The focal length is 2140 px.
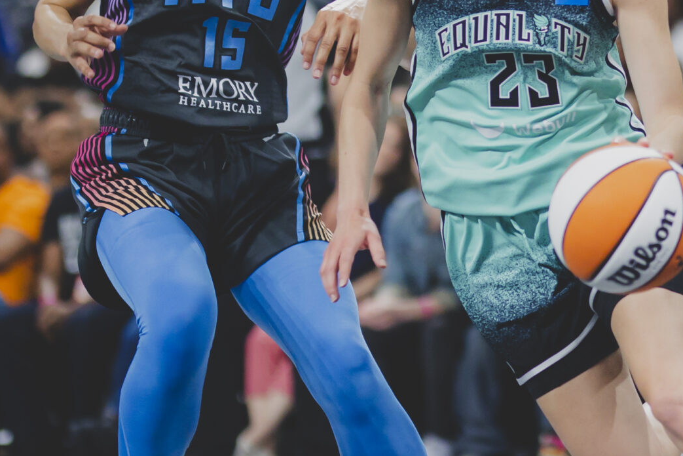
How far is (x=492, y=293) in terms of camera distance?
16.3 ft

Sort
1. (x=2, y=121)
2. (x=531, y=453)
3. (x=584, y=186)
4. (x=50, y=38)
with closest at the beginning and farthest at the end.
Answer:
1. (x=584, y=186)
2. (x=50, y=38)
3. (x=531, y=453)
4. (x=2, y=121)

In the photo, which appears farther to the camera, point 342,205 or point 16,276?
point 16,276

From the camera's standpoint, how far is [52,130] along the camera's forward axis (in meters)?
11.7

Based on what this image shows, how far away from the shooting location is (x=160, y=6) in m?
5.32

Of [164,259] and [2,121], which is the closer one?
[164,259]

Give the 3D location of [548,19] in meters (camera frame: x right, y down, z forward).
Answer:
(0.47, -0.47, 4.82)

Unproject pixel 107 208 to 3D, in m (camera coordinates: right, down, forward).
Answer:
(-0.58, -0.05, 5.27)

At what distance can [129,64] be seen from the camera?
17.5ft

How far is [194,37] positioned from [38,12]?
0.41 meters

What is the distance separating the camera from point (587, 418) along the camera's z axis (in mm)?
4902

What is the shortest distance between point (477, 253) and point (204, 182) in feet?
2.40

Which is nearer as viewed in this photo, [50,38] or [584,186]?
[584,186]

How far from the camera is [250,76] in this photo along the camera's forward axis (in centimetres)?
540

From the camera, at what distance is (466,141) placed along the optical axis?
493cm

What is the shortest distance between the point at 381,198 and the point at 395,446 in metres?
6.40

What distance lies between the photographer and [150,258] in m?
5.05

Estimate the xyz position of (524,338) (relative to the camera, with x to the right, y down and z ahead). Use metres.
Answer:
(0.42, 0.25, 4.92)

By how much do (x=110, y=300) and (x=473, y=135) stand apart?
3.80ft

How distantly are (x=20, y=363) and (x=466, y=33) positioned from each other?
23.1ft

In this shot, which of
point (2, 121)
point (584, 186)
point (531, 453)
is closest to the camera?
point (584, 186)

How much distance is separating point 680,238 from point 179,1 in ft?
5.19

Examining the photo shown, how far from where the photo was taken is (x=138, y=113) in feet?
17.6
